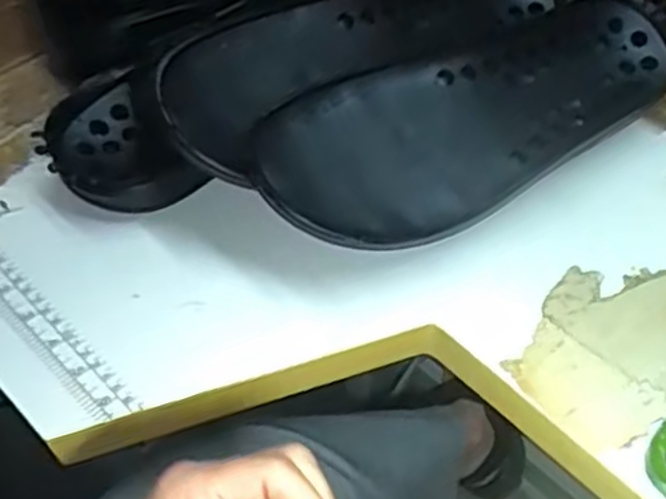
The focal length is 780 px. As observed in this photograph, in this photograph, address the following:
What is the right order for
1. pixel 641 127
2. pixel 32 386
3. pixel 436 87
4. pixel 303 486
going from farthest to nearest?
pixel 641 127 > pixel 436 87 > pixel 32 386 > pixel 303 486

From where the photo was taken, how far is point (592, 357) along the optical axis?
18.04 inches

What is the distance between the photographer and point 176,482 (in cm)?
31.8

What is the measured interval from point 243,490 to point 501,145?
0.287 metres

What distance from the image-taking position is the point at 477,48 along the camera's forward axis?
514 mm

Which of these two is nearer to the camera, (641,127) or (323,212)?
(323,212)

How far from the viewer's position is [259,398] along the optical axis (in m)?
0.465

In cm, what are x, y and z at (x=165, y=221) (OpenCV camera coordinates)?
(-10.7, -1.8, 51.4)

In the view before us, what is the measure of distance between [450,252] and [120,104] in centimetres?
23.8

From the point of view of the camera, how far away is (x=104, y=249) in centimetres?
50.6

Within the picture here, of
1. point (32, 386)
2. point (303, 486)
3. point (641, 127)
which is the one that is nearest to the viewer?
point (303, 486)

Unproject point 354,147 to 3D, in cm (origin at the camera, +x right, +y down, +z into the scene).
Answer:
(1.3, -6.2, 47.6)

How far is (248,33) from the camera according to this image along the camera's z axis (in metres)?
0.482

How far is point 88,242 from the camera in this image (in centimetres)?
50.5

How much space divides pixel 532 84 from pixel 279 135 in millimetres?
184

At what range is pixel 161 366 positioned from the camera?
0.521 metres

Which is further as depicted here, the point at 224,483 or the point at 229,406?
the point at 229,406

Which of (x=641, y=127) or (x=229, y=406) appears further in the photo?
(x=641, y=127)

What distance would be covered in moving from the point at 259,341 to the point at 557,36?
11.52 inches

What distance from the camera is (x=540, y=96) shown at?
522 mm

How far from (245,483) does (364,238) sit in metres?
0.178

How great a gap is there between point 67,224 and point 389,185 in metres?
0.207

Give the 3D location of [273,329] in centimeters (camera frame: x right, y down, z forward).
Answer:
(-3.9, 5.2, 51.6)
